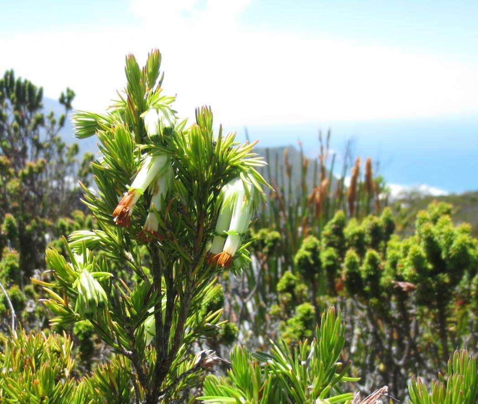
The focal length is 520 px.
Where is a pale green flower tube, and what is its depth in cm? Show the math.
Pixel: (237, 220)
Endpoints: (223, 266), (247, 182)
Size in pixels = sqrt((247 - 223)^2 + (266 - 182)^2) = 87 px
Real size ≈ 2.7 cm
Distance = focal length * real size / size in pixels = 520 * 2.7 / 87 = 16.1 cm
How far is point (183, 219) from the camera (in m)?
0.170
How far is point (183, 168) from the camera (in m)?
0.169
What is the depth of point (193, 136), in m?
0.164
